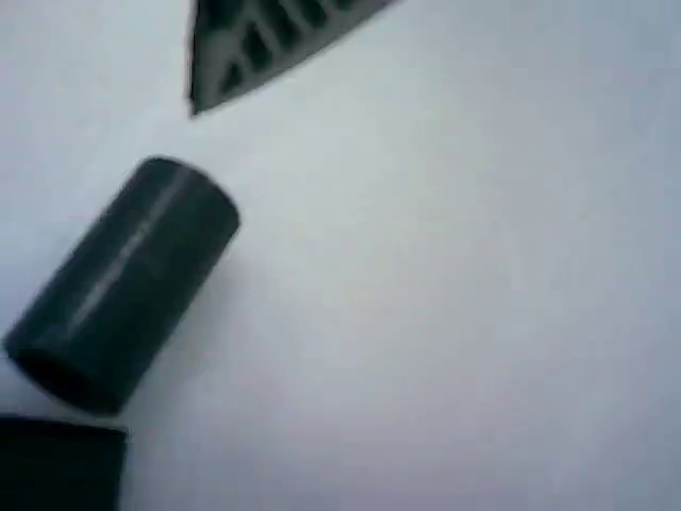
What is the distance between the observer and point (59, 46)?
0.164 meters
